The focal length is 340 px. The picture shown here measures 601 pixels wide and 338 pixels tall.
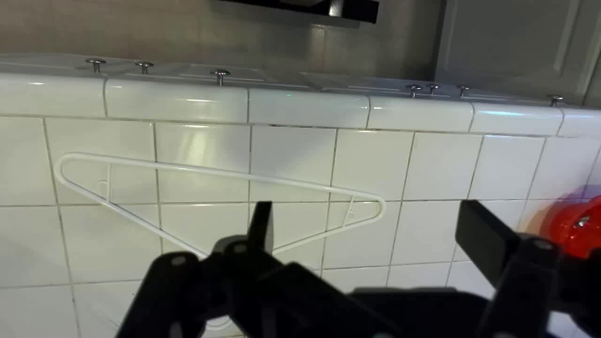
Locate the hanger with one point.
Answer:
(221, 173)

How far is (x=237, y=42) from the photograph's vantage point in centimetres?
130.2

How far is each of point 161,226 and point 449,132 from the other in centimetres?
40.7

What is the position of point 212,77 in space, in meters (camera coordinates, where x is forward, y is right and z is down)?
(0.487, -0.127, -0.133)

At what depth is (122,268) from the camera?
1.483 ft

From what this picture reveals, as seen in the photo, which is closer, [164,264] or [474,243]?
[164,264]

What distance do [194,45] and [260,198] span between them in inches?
40.29

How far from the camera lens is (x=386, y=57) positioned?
4.670ft

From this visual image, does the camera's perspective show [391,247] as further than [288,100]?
Yes

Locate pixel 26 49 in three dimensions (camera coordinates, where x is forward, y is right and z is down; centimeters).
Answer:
(119.3, -95.2, -42.2)

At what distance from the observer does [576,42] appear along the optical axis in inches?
30.13

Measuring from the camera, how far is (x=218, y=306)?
0.376 feet

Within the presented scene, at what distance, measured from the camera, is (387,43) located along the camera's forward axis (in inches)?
55.31

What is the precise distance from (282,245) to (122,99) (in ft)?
0.900

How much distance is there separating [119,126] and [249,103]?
14.9 cm

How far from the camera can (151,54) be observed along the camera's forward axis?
1.264m

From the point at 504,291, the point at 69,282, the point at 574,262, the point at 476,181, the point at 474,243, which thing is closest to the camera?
the point at 504,291

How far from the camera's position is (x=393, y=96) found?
0.460 metres
